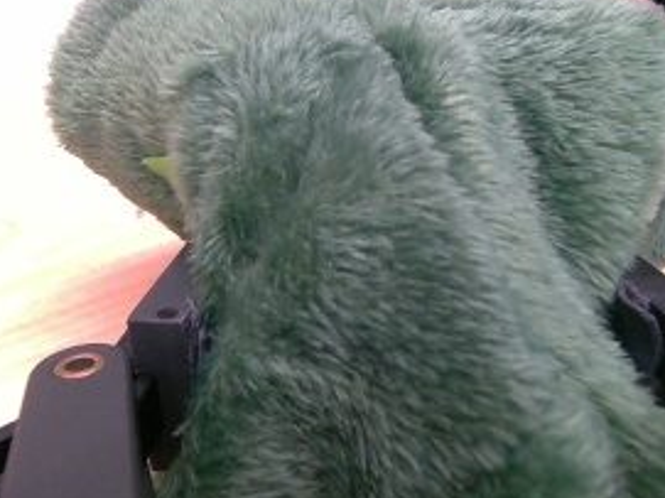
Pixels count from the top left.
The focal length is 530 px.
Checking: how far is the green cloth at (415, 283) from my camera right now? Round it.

The green cloth at (415, 283) lies at roughly 3in from the camera.

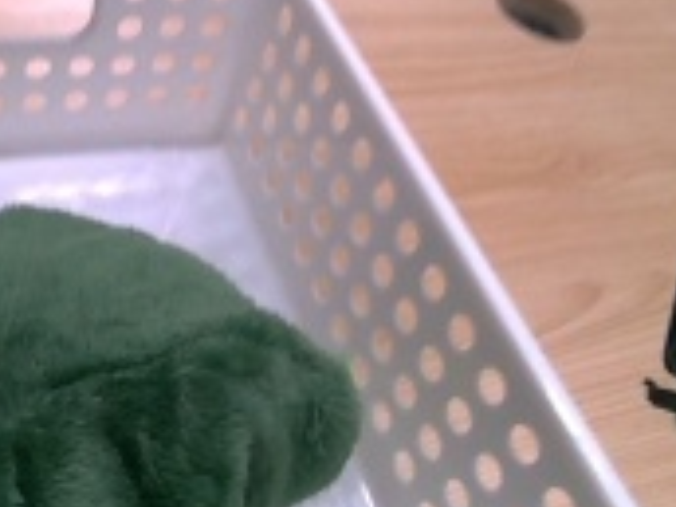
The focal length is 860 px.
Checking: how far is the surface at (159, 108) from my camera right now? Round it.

The surface at (159, 108) lies at roughly 12in from the camera.

